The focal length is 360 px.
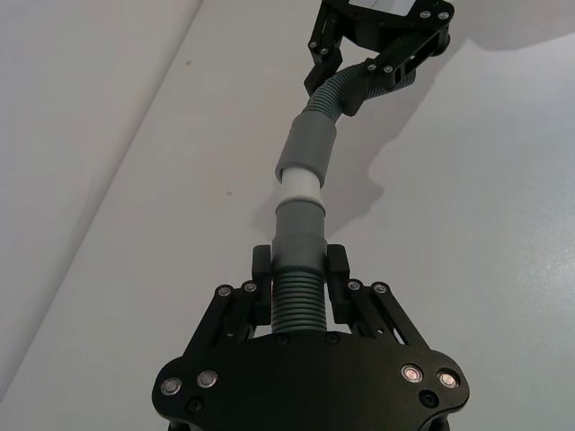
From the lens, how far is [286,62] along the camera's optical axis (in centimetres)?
46.8

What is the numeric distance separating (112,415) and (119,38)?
423mm

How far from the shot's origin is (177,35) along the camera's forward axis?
54.0 centimetres

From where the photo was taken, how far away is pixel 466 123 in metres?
0.34

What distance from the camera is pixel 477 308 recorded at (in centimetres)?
22.9

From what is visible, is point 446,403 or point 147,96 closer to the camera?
point 446,403

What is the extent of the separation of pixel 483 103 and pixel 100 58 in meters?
0.43

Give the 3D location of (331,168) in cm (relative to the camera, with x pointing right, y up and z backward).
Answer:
(4.2, 4.6, -33.2)

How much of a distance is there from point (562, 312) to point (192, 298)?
249mm

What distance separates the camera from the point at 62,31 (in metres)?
0.37

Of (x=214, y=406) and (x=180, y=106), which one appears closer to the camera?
(x=214, y=406)

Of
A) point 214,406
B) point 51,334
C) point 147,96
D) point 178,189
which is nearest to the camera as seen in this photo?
point 214,406

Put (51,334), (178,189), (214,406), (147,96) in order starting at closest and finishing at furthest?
(214,406) → (51,334) → (178,189) → (147,96)

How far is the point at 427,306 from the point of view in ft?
0.77

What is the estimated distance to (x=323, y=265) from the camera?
5.96 inches

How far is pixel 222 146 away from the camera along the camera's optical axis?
0.38 meters

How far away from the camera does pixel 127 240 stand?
0.32 meters

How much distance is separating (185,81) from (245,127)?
0.16 m

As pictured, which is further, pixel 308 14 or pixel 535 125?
pixel 308 14

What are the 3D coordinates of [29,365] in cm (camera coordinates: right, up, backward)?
(-18.9, -11.0, -25.7)

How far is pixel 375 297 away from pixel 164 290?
0.637 ft

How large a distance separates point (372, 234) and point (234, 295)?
0.542 feet

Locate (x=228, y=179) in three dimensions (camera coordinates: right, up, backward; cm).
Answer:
(-5.7, 3.7, -34.7)
